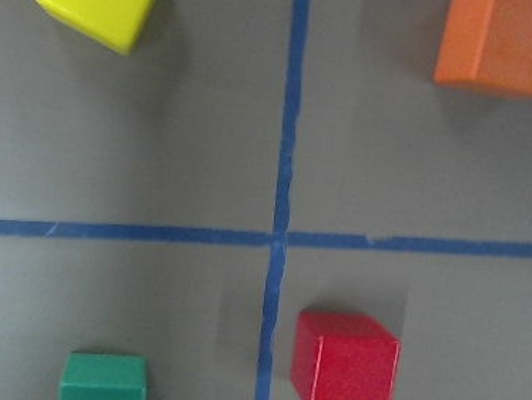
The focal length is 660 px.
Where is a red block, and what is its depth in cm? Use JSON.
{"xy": [344, 360], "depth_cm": 41.4}
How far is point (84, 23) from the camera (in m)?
0.35
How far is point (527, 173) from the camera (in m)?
0.44
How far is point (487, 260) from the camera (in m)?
0.45
